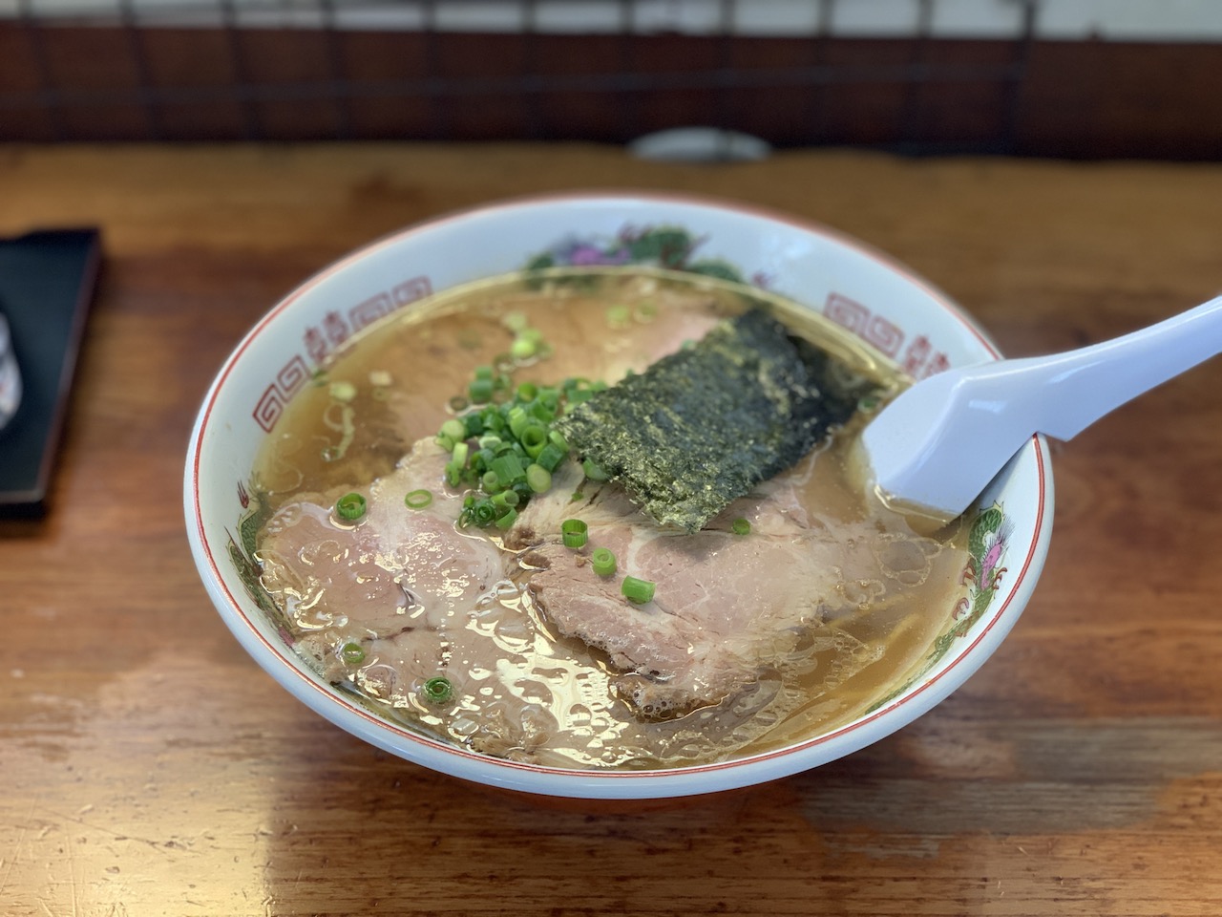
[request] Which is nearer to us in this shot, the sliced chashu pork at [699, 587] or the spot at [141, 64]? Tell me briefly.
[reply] the sliced chashu pork at [699, 587]
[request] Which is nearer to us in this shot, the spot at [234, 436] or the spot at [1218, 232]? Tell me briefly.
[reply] the spot at [234, 436]
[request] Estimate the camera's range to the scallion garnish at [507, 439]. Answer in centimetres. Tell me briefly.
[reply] About 39.8 cm from the camera.
